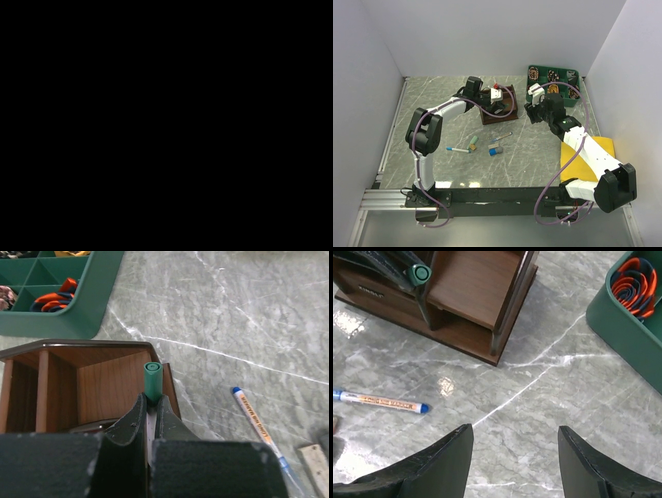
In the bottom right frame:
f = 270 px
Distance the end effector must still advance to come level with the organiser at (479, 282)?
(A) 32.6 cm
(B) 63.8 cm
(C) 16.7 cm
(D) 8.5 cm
(C)
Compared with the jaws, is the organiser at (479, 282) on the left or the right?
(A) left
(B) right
(A)
